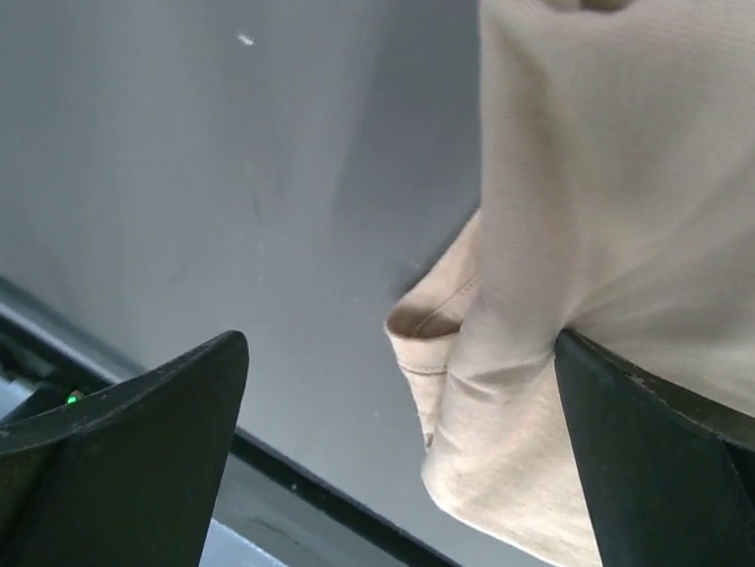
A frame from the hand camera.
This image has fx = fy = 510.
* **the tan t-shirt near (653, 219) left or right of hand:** right
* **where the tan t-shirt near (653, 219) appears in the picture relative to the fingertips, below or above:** above
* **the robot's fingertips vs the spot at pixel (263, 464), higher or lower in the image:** higher
